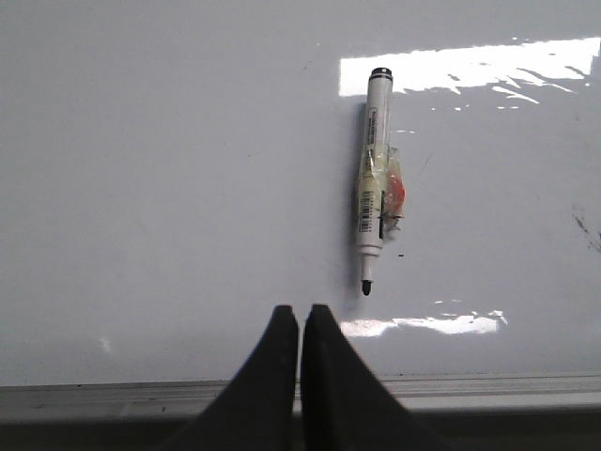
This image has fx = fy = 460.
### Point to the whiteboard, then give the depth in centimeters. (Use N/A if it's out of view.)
(169, 188), 29 cm

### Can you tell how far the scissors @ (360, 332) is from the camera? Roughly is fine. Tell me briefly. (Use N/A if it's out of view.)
N/A

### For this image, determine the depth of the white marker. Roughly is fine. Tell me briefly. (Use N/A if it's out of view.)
Relative to the camera, the white marker sits at a depth of 26 cm.

